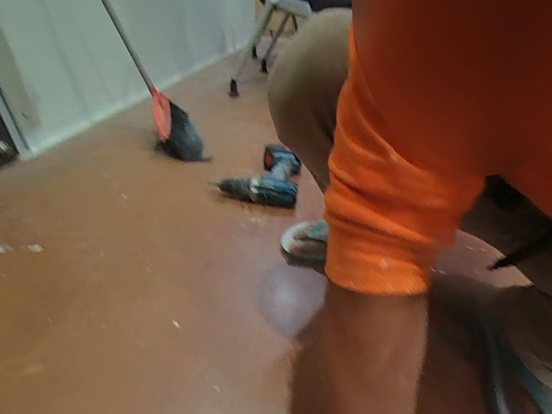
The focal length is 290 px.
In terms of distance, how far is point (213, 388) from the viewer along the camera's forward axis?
1.265 ft

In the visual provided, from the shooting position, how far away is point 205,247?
609 millimetres

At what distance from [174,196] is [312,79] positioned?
538 millimetres

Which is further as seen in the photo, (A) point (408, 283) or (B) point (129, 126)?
(B) point (129, 126)

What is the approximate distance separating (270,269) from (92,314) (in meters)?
0.30

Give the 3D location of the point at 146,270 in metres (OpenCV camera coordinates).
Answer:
(-0.238, 0.116, 0.538)

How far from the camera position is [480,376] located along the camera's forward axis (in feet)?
1.29

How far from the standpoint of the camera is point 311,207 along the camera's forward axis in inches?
30.08

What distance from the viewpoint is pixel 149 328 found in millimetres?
448

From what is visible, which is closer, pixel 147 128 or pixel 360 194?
pixel 360 194

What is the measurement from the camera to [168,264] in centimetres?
55.7

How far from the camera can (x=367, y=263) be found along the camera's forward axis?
0.19 metres

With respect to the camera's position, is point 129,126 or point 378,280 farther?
point 129,126

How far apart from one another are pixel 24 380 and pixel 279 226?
47.2cm

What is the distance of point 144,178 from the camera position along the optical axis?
2.653 feet

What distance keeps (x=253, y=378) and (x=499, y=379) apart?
1.071ft

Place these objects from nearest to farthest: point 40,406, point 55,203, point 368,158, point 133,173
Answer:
point 368,158, point 40,406, point 55,203, point 133,173

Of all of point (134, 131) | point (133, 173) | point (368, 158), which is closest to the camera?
point (368, 158)

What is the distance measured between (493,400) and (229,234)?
50.5cm

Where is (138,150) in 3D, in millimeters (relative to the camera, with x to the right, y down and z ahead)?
(-421, -173, 892)

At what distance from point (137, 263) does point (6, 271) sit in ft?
0.70

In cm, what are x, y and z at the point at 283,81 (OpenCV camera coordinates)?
(0.8, -13.5, 31.3)

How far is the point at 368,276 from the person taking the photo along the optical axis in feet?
0.63
